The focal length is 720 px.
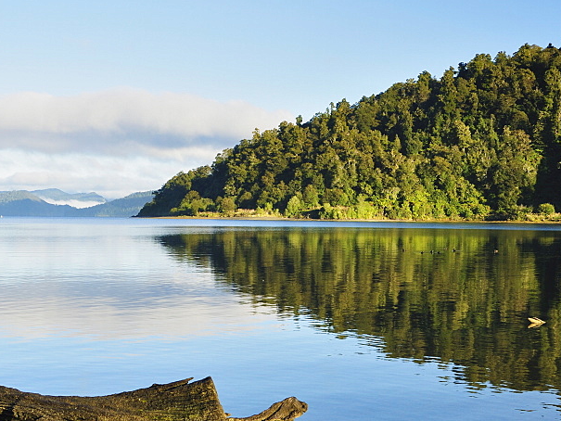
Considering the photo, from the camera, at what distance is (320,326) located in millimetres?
24580

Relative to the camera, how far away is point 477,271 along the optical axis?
151ft

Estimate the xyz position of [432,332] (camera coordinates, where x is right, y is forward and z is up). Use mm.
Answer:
(4934, 23398, -3974)

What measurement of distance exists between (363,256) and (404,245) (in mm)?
19649

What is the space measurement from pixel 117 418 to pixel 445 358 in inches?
446

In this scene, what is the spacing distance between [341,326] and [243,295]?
9.83 meters

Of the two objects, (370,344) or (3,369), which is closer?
(3,369)

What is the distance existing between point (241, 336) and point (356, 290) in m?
13.5

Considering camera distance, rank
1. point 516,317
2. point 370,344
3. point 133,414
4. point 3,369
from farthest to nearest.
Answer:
1. point 516,317
2. point 370,344
3. point 3,369
4. point 133,414

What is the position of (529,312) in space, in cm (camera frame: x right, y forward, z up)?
(971, 2840, -399)

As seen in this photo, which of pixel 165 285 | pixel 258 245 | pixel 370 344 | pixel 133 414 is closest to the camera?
pixel 133 414

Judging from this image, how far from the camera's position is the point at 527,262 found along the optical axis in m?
52.8

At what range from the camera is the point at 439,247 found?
74.7 metres

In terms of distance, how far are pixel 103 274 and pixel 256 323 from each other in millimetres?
21507

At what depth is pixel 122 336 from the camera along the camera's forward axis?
2209cm

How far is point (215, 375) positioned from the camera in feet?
55.7

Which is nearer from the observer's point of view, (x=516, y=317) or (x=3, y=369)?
(x=3, y=369)

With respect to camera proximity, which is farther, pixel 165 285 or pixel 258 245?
pixel 258 245

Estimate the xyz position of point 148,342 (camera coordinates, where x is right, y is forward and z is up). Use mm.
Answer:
(-3929, 21076, -3949)

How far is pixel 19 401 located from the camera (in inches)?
422

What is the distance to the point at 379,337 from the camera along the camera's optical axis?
2251cm

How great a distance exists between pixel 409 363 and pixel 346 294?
49.9 ft

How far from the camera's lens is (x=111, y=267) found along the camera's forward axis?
4932cm
